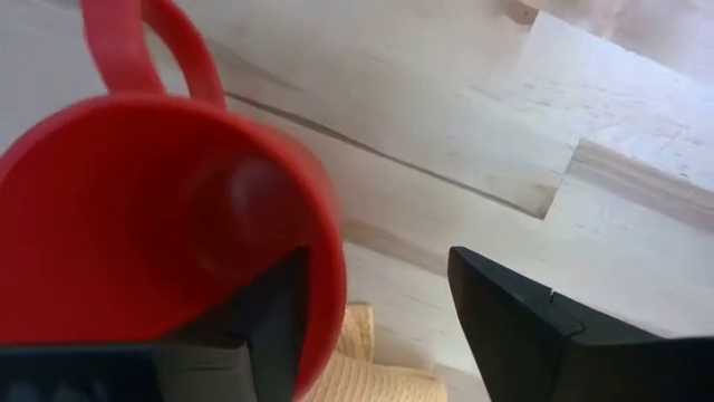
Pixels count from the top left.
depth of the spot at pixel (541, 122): 17 centimetres
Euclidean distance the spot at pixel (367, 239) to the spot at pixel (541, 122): 10 centimetres
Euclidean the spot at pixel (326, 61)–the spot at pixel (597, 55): 13 centimetres
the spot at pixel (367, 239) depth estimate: 18 centimetres
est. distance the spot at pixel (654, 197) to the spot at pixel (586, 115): 6 centimetres
